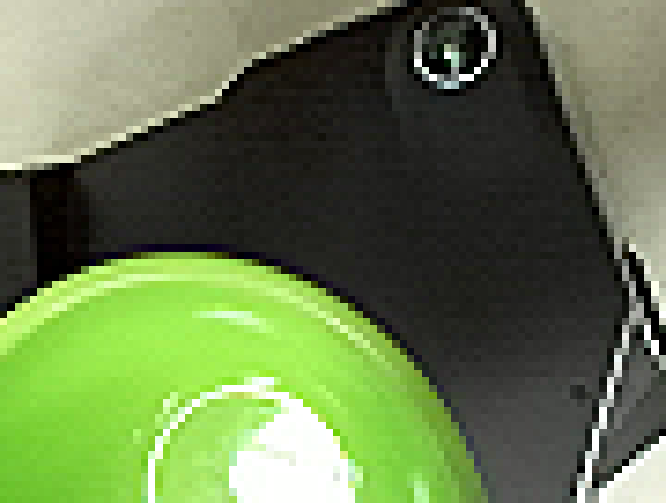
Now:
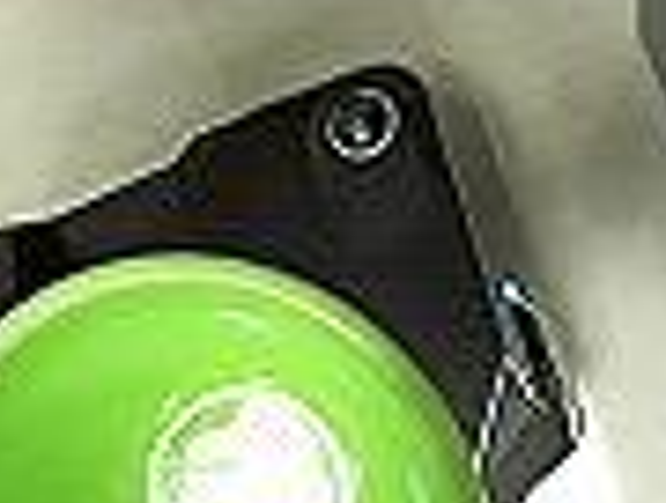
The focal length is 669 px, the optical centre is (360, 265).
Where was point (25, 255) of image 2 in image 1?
[43, 200]
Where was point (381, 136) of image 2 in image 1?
[476, 61]
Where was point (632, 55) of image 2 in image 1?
out of view
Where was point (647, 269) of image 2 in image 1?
out of view
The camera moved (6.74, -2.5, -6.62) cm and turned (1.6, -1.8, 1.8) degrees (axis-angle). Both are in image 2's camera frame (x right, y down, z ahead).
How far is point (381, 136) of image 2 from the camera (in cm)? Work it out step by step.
Match in image 1: (476, 61)
Lens distortion: small
Without the rotation = (476, 61) rotated by (-1.6, 1.8, -1.8) degrees = (491, 76)
Parallax in x = 491 - 381 = 110 px
Pixels from centre = 491 - 360 = 131 px
Depth = (focal length × move right - pixels from centre × move ahead) / parallax = (669 × 6.74 - 131 × (-6.62)) / 110 = (4509.06 - (-867.22)) / 110 = 5376.28 / 110 = 48.9 cm
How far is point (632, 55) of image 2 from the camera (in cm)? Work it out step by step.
Match in image 1: out of view, so can't triangulate
Depth by eye ≈ 70.5 cm
